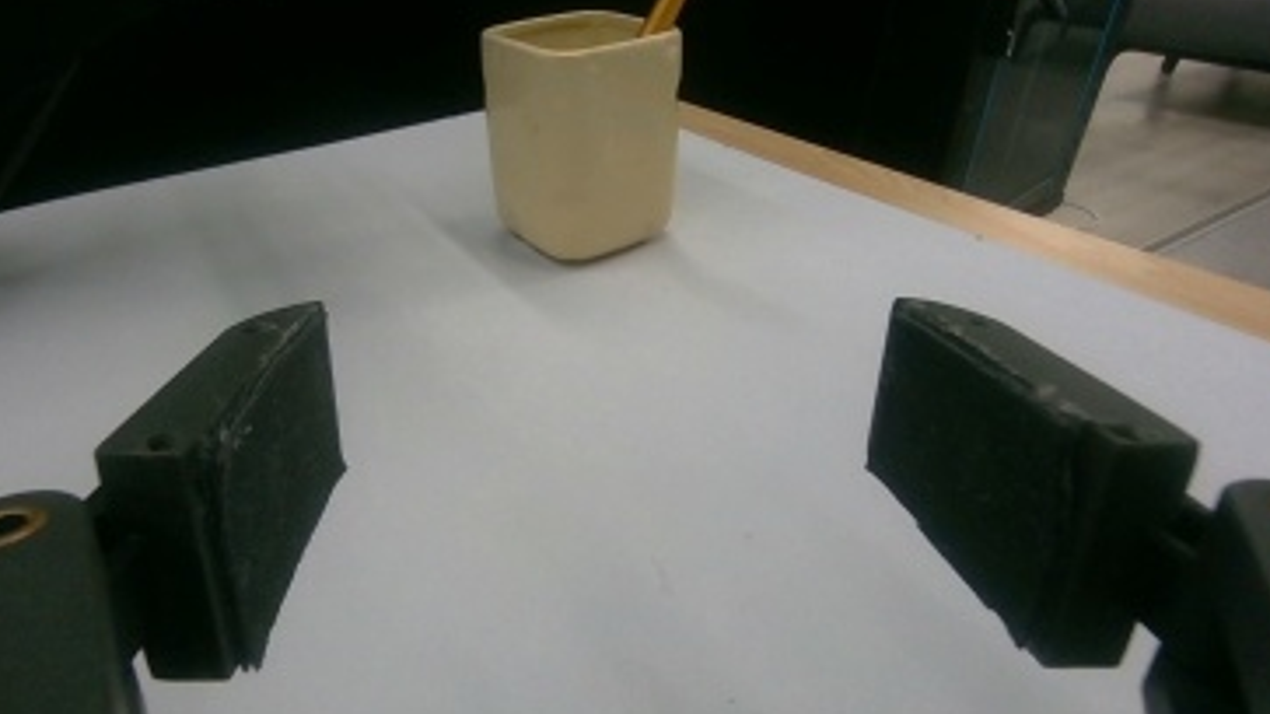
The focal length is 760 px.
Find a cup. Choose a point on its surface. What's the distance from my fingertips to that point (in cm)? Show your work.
Where the fingertips would meet: at (611, 415), depth ≈ 11.2 cm
Cup: at (586, 124), depth ≈ 36.3 cm
Forward = object depth - fingertip depth = 36.3 - 11.2 = 25.1 cm
Right of the fingertips ≈ 0.8 cm
Down from the fingertips ≈ -12.4 cm
Straight-line distance = sqrt(forward^2 + right^2 + down^2) = sqrt(25.1^2 + 0.8^2 + (-12.4)^2) = 28.0 cm
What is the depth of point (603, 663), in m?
0.21
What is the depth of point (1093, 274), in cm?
41.8
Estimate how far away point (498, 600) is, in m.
0.23
